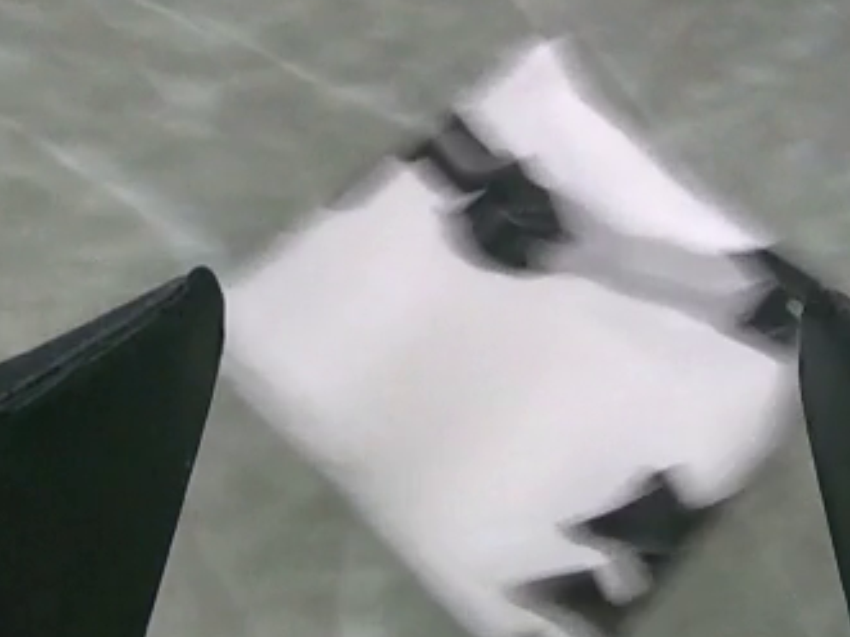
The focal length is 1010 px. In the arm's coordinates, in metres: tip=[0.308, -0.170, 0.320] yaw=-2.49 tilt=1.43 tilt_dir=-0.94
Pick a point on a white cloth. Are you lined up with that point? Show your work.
White cloth: pixel (484, 409)
Going straight down, the gripper lands at: (426, 620)
Error right in the picture ≈ 0.019 m
Error up in the picture ≈ 0.087 m
Picture right, in the arm's axes = (cos(yaw), sin(yaw)) = (cos(-2.49), sin(-2.49)) = (-0.795, -0.606)
Picture up, in the arm's axes = (-sin(yaw), cos(yaw)) = (0.606, -0.795)
Move = error right * picture right + error up * picture up = 0.019 * (-0.795, -0.606) + 0.087 * (0.606, -0.795) = (0.038, -0.081) m
Goal = tip + move = (0.308, -0.170) + (0.038, -0.081) = (0.346, -0.251) m
Length of the move = sqrt(0.038^2 + (-0.081)^2) = 0.089 m
Lined up (within 0.02 m)? 0.089 >= 0.02, so no
